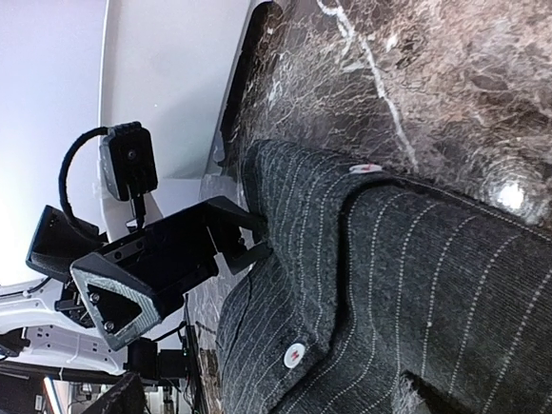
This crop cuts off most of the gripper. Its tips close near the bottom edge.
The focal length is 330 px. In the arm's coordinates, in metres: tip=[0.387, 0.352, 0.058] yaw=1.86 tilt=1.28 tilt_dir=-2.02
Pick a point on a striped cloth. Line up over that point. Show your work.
Striped cloth: at (392, 275)
Where the gripper would land: (370, 378)
Gap right in the image ≈ 0.025 m
Gap up in the image ≈ 0.036 m
Image right, in the arm's axes = (cos(yaw), sin(yaw)) = (cos(1.86), sin(1.86)) = (-0.285, 0.958)
Image up, in the arm's axes = (-sin(yaw), cos(yaw)) = (-0.958, -0.285)
Move = gap right × image right + gap up × image up = 0.025 × (-0.285, 0.958) + 0.036 × (-0.958, -0.285) = (-0.042, 0.014) m
Goal = tip + move = (0.387, 0.352) + (-0.042, 0.014) = (0.345, 0.366) m
Distance to move = √((-0.042)² + 0.014²) = 0.044 m
Lined up to begin with (within 0.02 m)? 0.044 ≥ 0.02, so no
